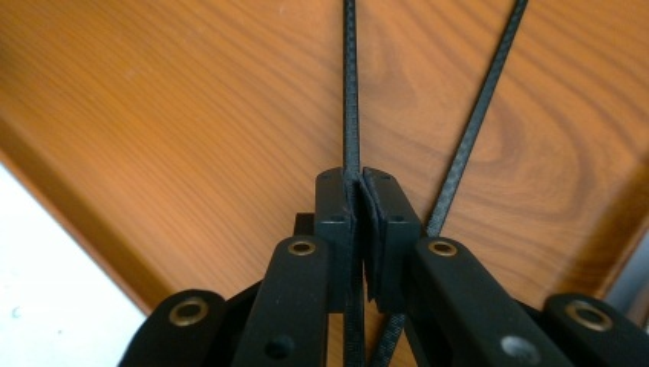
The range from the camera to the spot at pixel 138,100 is 13.4 cm.
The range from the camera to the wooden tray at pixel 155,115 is 13.2 cm.
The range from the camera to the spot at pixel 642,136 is 12.7 cm.
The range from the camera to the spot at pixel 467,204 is 12.2 cm.
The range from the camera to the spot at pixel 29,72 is 13.8 cm.
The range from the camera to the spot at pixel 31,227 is 12.4 cm.
